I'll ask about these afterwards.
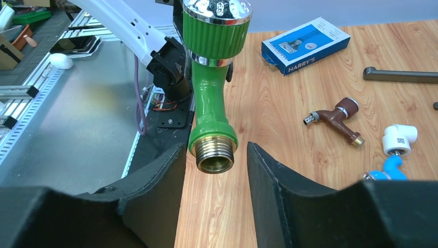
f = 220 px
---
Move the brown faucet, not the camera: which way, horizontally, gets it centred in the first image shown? left
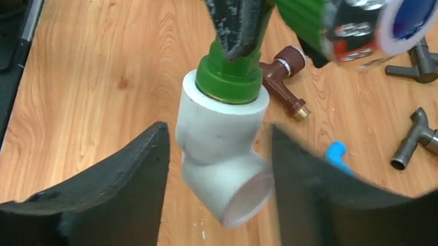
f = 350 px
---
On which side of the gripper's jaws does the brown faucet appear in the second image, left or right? right
